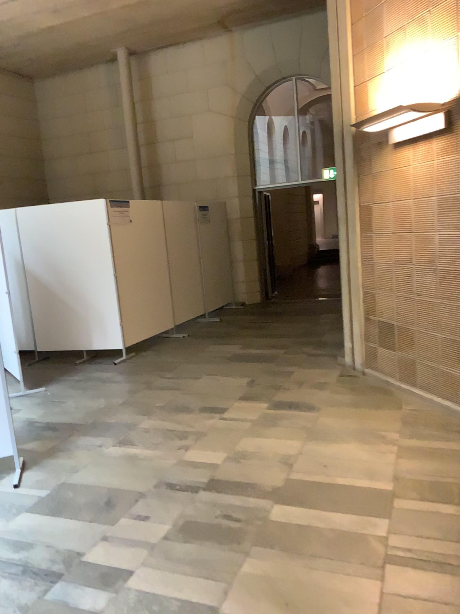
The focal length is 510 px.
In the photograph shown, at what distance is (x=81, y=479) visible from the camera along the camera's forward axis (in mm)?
3188

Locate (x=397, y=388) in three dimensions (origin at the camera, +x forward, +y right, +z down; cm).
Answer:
(437, 143, 71)

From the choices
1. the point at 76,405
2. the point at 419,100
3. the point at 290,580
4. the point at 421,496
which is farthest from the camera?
the point at 76,405

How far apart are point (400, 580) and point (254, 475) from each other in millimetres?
1106

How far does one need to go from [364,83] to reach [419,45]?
2.40ft

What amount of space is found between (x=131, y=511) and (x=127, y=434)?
1109 millimetres

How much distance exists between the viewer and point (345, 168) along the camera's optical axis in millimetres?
4648

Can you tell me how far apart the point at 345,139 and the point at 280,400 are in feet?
7.83

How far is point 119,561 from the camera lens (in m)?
2.36

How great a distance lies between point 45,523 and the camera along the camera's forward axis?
273 cm

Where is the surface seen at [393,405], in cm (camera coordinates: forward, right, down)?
(404, 129, 79)

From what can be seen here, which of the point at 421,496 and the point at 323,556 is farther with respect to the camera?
the point at 421,496

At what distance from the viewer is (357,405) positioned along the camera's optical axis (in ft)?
13.4

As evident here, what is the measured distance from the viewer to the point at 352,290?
15.7 feet

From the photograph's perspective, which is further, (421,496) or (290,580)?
(421,496)

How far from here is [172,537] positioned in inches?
98.7

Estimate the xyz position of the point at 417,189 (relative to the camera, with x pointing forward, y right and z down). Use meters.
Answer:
(3.78, 1.38, -0.86)

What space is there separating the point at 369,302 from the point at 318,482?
2.20 metres

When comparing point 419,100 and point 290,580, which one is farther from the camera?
point 419,100

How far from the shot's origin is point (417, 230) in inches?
151

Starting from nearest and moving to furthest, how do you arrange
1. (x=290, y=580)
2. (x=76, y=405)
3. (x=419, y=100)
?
(x=290, y=580) → (x=419, y=100) → (x=76, y=405)

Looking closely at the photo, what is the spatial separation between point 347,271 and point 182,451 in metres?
2.41

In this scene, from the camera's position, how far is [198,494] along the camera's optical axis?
289cm
